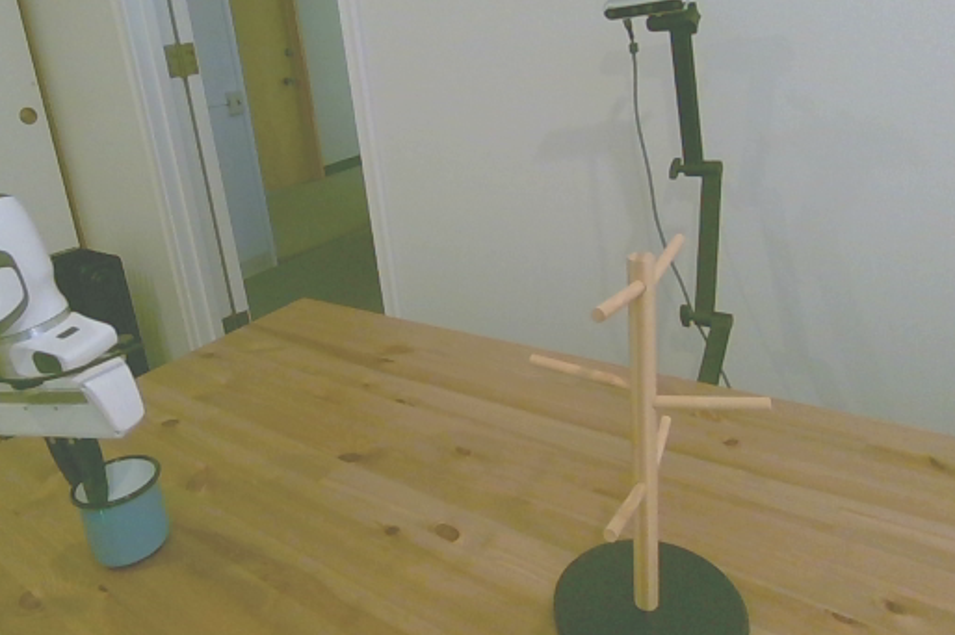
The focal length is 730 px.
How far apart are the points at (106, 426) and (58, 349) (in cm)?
8.8
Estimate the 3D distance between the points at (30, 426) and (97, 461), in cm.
7.7
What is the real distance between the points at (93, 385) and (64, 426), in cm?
8.3
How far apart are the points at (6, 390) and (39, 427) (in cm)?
5.3
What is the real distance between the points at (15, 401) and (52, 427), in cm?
5.0
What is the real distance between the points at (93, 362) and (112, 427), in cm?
6.5
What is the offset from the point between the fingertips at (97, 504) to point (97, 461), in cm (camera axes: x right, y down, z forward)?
0.6, -5.0, -1.4
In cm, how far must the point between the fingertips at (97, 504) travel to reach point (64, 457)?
6.7
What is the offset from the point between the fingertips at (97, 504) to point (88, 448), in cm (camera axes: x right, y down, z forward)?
0.2, -6.8, -2.6
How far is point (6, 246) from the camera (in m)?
0.678
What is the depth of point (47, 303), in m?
0.713
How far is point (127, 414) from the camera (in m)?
0.711
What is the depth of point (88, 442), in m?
0.759
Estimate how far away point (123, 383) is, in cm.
71.5
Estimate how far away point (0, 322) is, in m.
0.634
